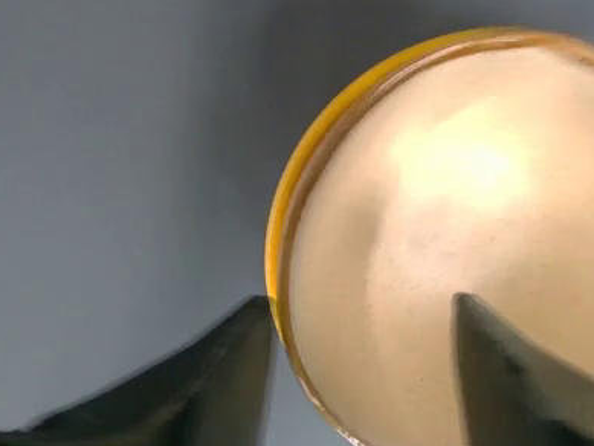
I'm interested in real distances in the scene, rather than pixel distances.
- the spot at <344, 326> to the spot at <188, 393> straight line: 6.5 cm
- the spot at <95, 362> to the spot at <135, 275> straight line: 3.8 cm
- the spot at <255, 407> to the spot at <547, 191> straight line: 8.8 cm
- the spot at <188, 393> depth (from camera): 8.8 cm
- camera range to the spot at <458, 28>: 19.6 cm
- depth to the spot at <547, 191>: 14.6 cm
